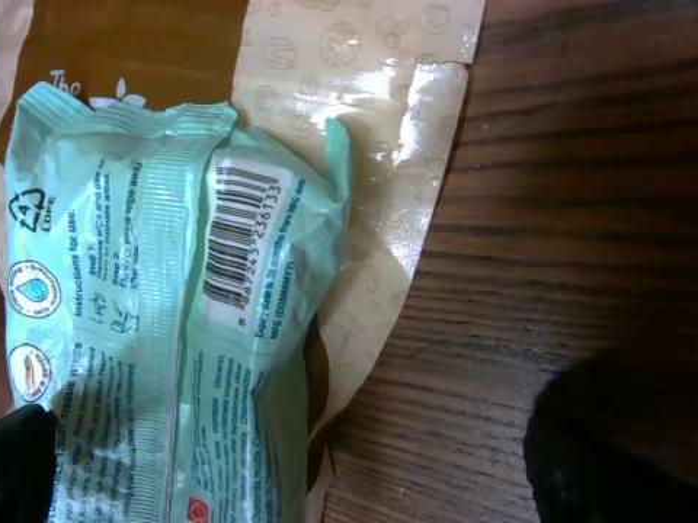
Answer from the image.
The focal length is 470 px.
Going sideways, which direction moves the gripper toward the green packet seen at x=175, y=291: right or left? left
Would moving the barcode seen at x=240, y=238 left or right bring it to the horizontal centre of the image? right
